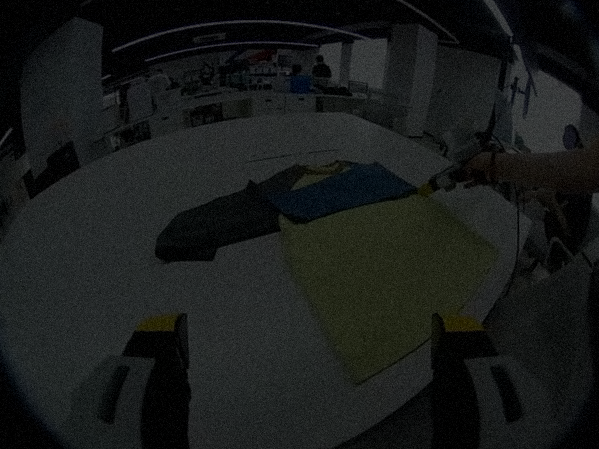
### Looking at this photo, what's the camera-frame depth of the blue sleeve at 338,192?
40.1 centimetres.

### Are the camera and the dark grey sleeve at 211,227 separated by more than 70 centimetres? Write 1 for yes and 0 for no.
0

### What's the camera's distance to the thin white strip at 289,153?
57.4 centimetres.

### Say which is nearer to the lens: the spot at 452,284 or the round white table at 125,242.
The spot at 452,284.

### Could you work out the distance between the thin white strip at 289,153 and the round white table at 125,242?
46.3 centimetres.

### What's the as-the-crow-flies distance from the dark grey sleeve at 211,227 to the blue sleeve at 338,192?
23.7 centimetres.

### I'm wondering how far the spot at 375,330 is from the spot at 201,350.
18.4 centimetres.

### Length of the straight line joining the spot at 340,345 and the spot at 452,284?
18.7 centimetres.

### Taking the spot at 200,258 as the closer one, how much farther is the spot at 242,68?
406.3 centimetres.

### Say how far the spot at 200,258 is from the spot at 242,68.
594.7 centimetres.

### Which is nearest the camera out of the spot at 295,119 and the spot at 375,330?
The spot at 375,330.

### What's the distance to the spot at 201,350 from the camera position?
17.4 centimetres.

